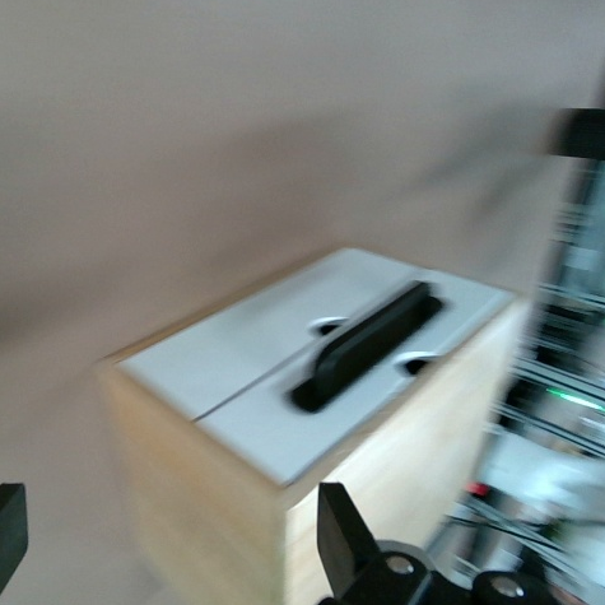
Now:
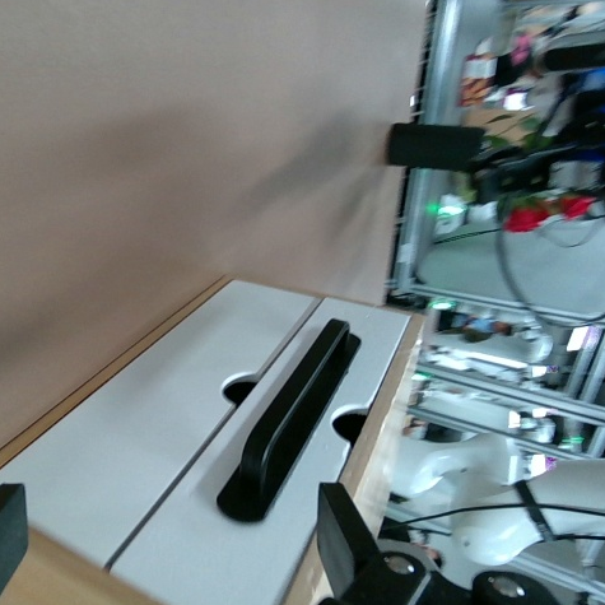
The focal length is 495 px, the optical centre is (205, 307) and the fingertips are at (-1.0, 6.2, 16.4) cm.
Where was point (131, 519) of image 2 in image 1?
[220, 396]
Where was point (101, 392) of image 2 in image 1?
[217, 315]
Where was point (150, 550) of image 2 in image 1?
[229, 417]
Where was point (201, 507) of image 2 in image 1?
[273, 397]
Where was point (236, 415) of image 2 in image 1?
[315, 344]
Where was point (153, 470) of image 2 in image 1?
[243, 370]
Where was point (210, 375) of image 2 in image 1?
[307, 315]
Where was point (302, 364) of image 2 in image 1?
[377, 309]
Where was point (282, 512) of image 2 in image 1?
[334, 411]
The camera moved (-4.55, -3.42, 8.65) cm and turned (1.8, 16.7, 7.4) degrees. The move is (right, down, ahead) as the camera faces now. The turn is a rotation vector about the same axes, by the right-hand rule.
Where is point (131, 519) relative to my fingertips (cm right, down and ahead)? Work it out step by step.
Match in image 1: (220, 396)
Lens distortion: small
Without the rotation = (220, 396) rotated by (-1.8, -16.7, -7.4) degrees = (86, 422)
Shift in y = 422 − 519 = -97 px
Pixels from centre = 422 − 307 = 115 px
Depth = (focal length × move down − pixels from centre × move ahead) ÷ shift = (495 × (-3.42) − 115 × 8.65) ÷ (-97) = (-1692.9 − 994.75) ÷ (-97) = -2687.65 ÷ (-97) = 27.7 cm
Right of the camera = (x − centre x) × depth ÷ focal length = (131 − 205) × 27.7 ÷ 495 = -4.1 cm
Down from the camera = (y − centre y) × depth ÷ focal length = (519 − 307) × 27.7 ÷ 495 = 11.9 cm
From the fingertips = (right, down, depth) − fingertips = (-4.1, 11.9, 27.7) − (-1.0, 6.2, 16.4) = (-3.1, 5.7, 11.3) cm
Between the fingers? no
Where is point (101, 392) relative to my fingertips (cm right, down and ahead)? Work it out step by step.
Match in image 1: (217, 315)
Lens distortion: small
Without the rotation = (217, 315) rotated by (-1.8, -16.7, -7.4) degrees = (72, 339)
Shift in y = 339 − 392 = -53 px
Pixels from centre = 339 − 307 = 32 px
Depth = (focal length × move down − pixels from centre × move ahead) ÷ shift = (495 × (-3.42) − 32 × 8.65) ÷ (-53) = (-1692.9 − 276.8) ÷ (-53) = -1969.7 ÷ (-53) = 37.2 cm
Right of the camera = (x − centre x) × depth ÷ focal length = (101 − 205) × 37.2 ÷ 495 = -7.8 cm
Down from the camera = (y − centre y) × depth ÷ focal length = (392 − 307) × 37.2 ÷ 495 = 6.4 cm
From the fingertips = (right, down, depth) − fingertips = (-7.8, 6.4, 37.2) − (-1.0, 6.2, 16.4) = (-6.8, 0.2, 20.8) cm
Between the fingers? no
